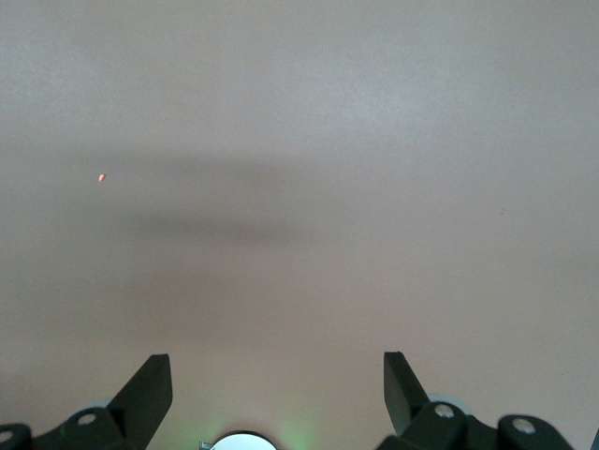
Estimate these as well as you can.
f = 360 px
Query: Estimate how far from the lens the spot at pixel (551, 54) is. (in cm) Tell me briefly.
Result: It's roughly 52.3 cm from the lens.
Query: Estimate how far from the lens the spot at pixel (303, 379) is. (in cm) Tell me briefly.
Result: Around 67.7 cm.
Query: what's the real distance the spot at pixel (109, 213) to the spot at pixel (551, 54)
(in cm) Tell me briefly.
Result: Approximately 72.6 cm.
Query: What is the depth value of the spot at pixel (109, 213) in cm? Tell me briefly.
Result: Roughly 60.2 cm.
